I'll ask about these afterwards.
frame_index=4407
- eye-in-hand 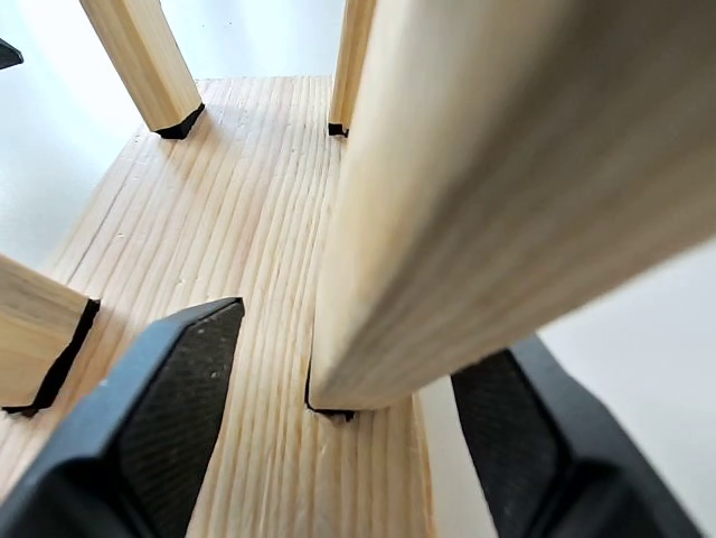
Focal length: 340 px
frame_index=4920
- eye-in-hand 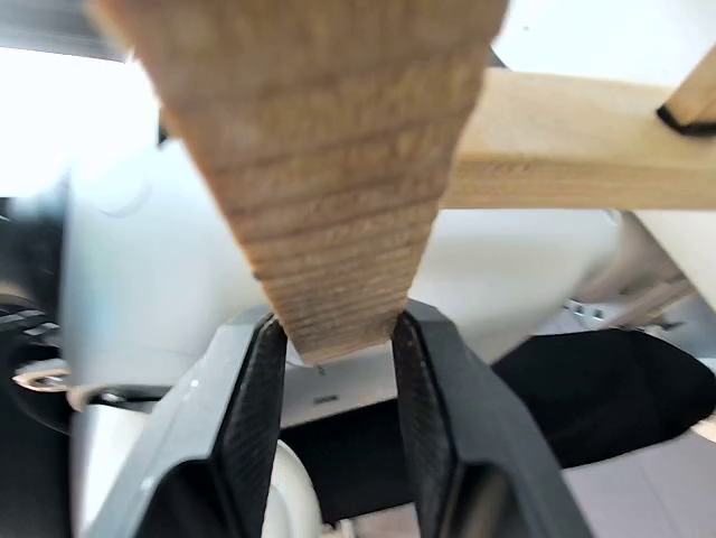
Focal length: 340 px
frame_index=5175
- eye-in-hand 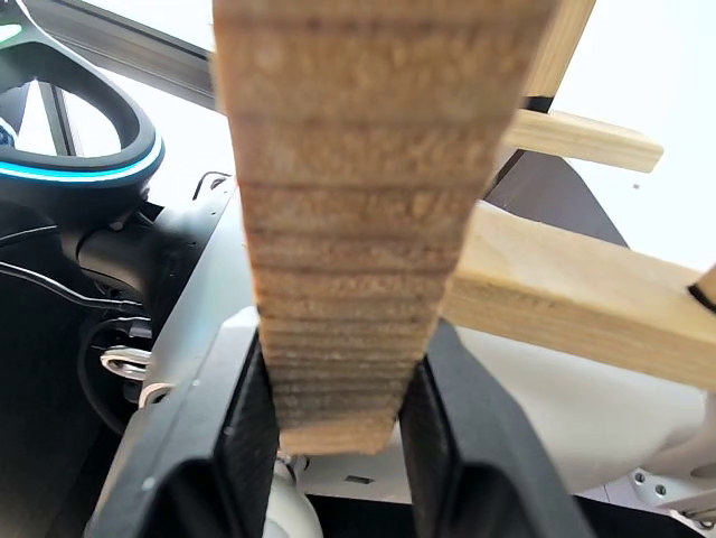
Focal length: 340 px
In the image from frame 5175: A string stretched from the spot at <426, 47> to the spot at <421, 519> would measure 3 in.
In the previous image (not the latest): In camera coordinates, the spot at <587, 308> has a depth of 12 in.
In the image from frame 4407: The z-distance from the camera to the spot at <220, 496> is 4 in.
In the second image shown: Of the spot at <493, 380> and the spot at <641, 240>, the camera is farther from the spot at <641, 240>.
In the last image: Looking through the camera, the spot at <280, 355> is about 3 in away.
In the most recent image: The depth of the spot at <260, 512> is 3 in.
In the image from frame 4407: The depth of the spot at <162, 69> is 6 in.
